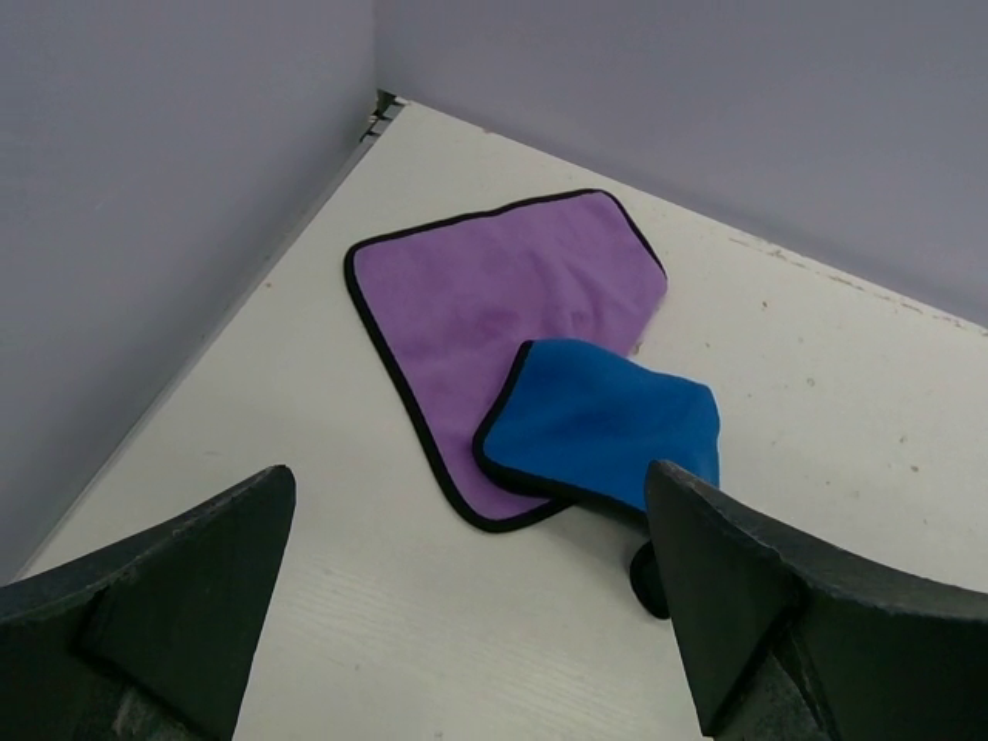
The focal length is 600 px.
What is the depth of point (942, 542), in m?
0.47
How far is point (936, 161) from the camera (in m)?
0.52
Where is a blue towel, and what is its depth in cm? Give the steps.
Location: (581, 417)
Edges: (494, 405), (717, 453)
Size in pixels = √((717 - 494)² + (453 - 405)²) = 228 px
True size ≈ 16.2 cm
Distance = focal length · true size / size in pixels = 600 · 16.2 / 228 = 42.6 cm
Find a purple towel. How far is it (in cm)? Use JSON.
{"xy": [448, 294], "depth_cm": 50.8}
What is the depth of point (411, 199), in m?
0.57
